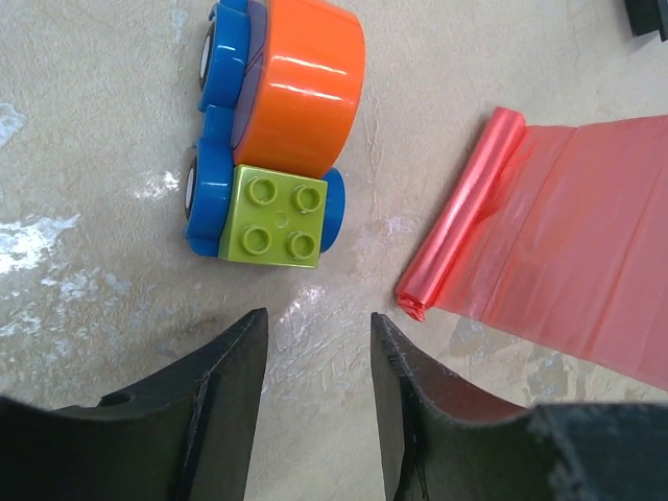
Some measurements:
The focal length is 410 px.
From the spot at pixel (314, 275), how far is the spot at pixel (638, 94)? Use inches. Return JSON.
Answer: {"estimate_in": 11.2}
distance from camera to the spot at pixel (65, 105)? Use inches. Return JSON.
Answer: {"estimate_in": 5.5}
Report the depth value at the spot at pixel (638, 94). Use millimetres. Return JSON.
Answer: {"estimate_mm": 295}
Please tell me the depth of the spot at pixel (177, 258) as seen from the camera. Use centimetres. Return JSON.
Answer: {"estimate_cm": 16.0}
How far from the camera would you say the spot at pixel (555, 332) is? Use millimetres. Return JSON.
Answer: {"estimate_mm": 162}
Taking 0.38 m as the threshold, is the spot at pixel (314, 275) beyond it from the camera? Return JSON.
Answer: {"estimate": false}
